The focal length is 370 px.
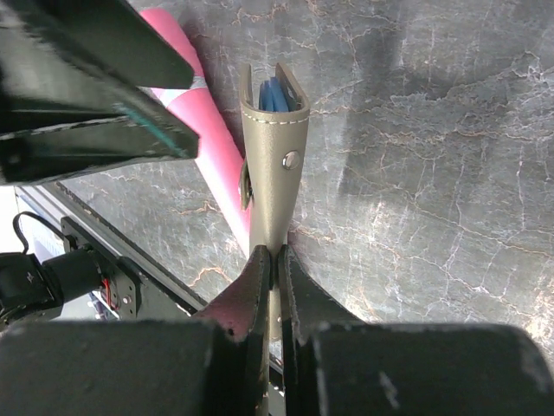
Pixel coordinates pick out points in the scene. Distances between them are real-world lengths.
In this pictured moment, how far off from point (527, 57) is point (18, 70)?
0.685ft

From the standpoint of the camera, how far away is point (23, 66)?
0.129 meters

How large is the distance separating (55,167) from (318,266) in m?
0.186

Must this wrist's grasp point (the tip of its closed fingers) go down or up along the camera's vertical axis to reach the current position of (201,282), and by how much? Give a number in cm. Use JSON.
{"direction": "down", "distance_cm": 6.0}

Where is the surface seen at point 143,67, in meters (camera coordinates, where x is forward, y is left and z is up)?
(0.209, 0.075, 0.078)

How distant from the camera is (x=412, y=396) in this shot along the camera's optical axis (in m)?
0.030

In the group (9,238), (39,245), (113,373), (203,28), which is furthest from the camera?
(9,238)

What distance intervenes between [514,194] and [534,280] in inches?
1.83

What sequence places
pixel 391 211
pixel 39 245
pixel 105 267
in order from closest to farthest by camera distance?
pixel 391 211
pixel 105 267
pixel 39 245

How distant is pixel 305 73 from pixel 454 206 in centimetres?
12.4

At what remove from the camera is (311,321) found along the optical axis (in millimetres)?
76

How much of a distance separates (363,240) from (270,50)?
144 mm

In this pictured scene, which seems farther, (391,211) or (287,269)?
(391,211)

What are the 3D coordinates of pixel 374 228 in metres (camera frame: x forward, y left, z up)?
(0.242, -0.063, -0.013)

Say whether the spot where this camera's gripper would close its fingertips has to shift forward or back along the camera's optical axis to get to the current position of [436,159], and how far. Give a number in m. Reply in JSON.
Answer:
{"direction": "forward", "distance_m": 0.056}

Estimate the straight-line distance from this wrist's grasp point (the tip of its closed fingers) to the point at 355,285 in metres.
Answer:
0.133

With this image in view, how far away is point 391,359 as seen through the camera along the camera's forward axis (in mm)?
31

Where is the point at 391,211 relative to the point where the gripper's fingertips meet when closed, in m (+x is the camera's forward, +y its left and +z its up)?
(0.082, -0.071, 0.015)

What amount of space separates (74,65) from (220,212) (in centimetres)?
21.5

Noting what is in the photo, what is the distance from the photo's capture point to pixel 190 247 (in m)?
0.382

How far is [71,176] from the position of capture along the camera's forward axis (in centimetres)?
16.0

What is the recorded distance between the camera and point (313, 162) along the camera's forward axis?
0.848 ft

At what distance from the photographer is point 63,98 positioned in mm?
141

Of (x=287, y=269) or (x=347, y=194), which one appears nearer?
(x=287, y=269)

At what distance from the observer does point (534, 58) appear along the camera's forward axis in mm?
166

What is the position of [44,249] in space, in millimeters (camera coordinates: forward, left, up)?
(678, 422, -75)

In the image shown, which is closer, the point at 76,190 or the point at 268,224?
the point at 268,224
